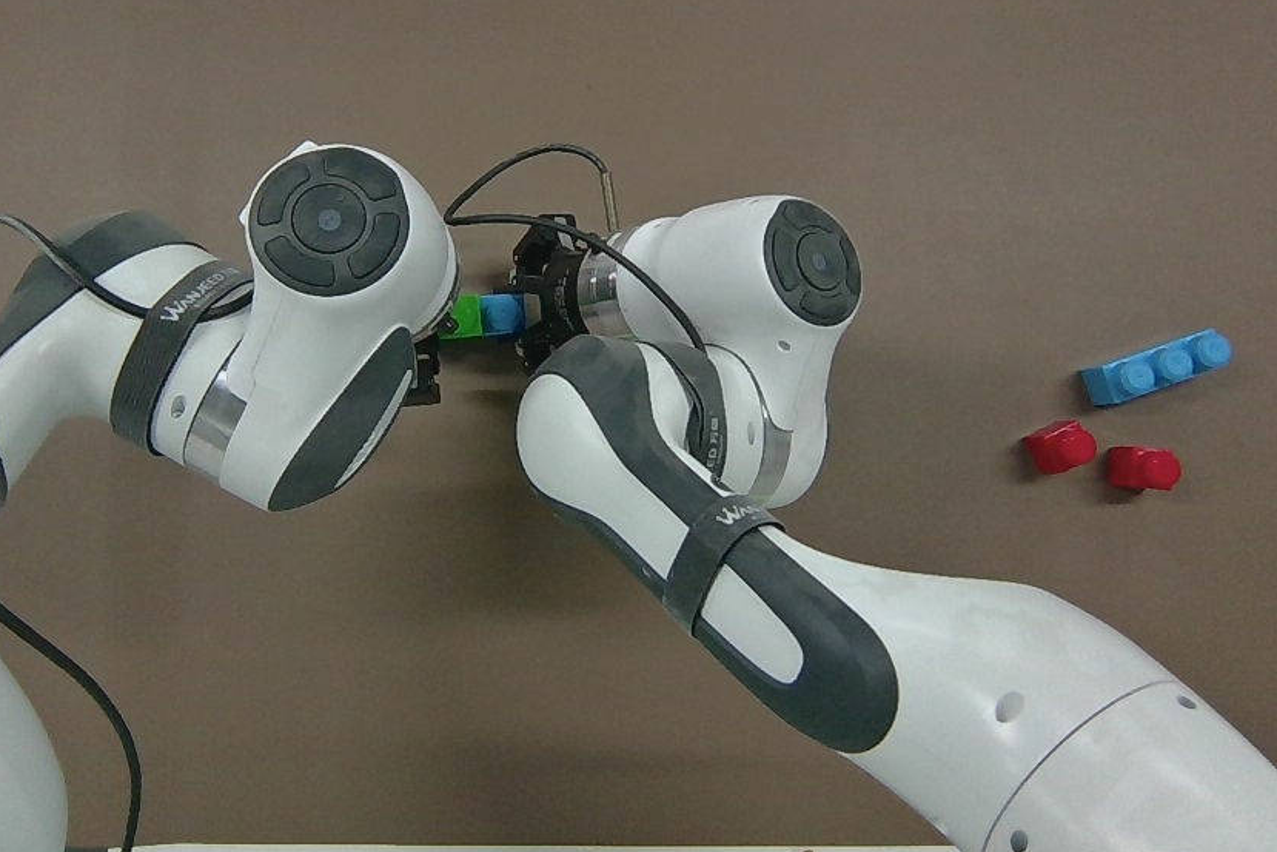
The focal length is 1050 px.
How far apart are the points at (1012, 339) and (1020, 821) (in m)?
0.532
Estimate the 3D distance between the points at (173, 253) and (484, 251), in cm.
38.5
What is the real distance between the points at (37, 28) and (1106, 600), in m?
0.990
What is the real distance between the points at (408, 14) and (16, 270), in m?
0.384
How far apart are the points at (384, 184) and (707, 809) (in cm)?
58.9
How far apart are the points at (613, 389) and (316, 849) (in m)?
0.524
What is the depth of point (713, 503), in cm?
47.3
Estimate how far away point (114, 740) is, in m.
0.816
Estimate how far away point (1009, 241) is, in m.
0.864
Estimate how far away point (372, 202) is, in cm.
46.3
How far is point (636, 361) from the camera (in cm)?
54.2
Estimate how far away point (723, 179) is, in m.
0.874
